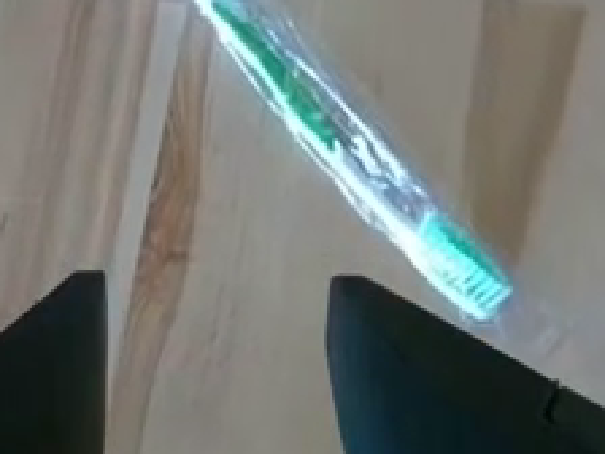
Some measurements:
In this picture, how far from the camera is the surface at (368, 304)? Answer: About 0.097 metres.
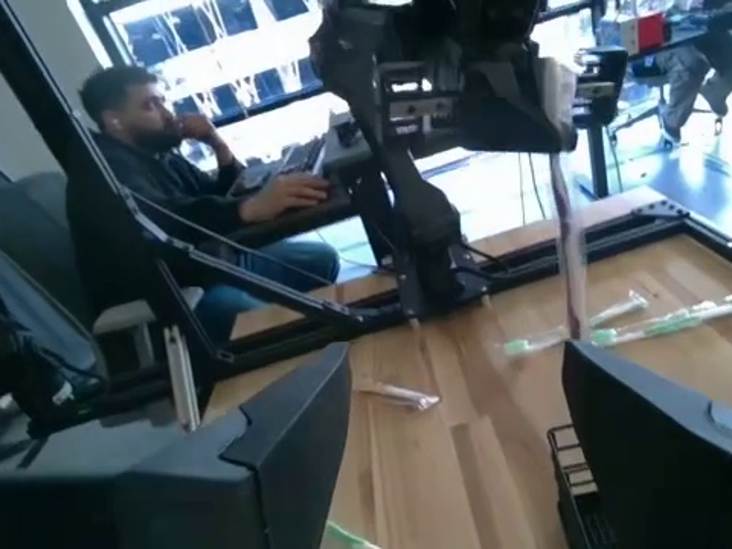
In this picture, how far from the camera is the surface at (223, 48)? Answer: About 3.270 metres.
